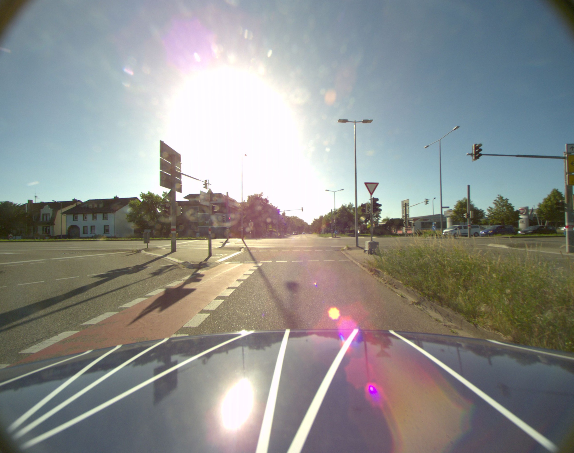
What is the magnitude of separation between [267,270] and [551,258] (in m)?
14.0

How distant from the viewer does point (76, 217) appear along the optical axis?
4867 centimetres

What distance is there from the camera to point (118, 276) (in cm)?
718

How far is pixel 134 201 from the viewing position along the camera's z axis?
45.8m

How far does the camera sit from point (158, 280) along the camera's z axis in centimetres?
663

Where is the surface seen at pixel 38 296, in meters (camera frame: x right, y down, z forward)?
(-6.50, 1.77, 5.25)

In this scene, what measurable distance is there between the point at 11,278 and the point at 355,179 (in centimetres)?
1654

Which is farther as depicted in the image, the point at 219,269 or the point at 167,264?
the point at 167,264

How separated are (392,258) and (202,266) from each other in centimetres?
700

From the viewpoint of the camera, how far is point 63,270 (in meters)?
8.40

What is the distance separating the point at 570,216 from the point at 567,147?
190 ft

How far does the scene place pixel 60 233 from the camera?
50586mm

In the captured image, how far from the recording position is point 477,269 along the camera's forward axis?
461cm

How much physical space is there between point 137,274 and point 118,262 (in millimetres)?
3955

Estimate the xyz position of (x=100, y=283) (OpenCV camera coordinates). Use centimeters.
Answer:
(-595, 174, 640)

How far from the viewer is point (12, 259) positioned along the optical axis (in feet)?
37.1

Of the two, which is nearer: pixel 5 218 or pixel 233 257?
pixel 233 257

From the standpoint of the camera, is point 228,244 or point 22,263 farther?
point 228,244

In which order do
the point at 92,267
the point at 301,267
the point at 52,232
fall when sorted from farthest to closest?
the point at 52,232 > the point at 92,267 > the point at 301,267

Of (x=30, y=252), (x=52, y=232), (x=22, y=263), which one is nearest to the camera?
(x=22, y=263)

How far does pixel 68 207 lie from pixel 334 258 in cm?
7280

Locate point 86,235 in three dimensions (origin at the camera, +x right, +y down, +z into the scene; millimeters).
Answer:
(-47784, 1512, 47794)

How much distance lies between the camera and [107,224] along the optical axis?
46.7m
